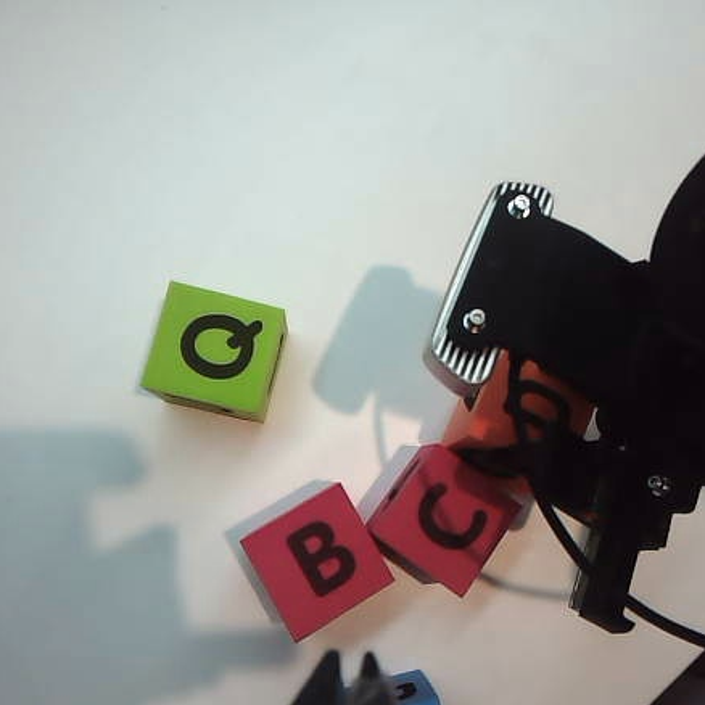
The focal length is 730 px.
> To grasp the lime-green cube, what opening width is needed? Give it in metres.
0.054
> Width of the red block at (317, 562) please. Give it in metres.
0.048
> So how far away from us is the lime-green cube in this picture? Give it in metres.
0.326
